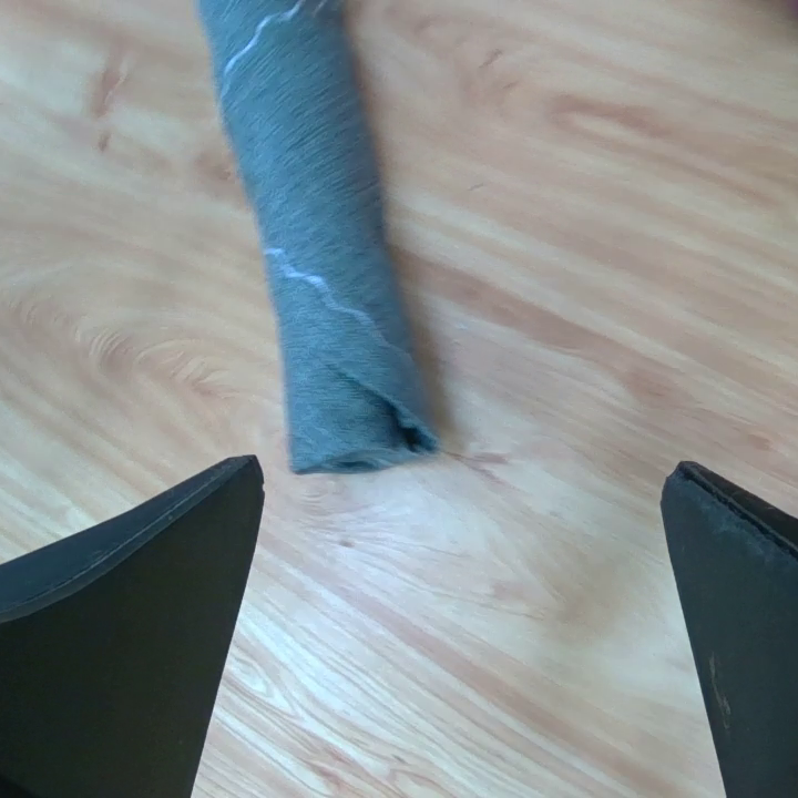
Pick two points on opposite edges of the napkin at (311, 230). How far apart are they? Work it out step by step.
Real size ≈ 5.6 cm
Endpoints: (260, 241), (383, 216)
Size in the image = √((383 − 260)² + (241 − 216)²) = 126 px
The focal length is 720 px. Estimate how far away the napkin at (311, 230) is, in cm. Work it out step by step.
Distance = focal length × real size ÷ size in the image = 720 × 5.6 ÷ 126 = 32.0 cm
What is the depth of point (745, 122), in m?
0.305
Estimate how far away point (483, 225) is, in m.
0.322
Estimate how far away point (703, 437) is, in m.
0.287
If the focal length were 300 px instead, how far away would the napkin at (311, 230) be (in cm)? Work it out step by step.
Distance = focal length × real size ÷ size in the image = 300 × 5.6 ÷ 126 = 13.3 cm
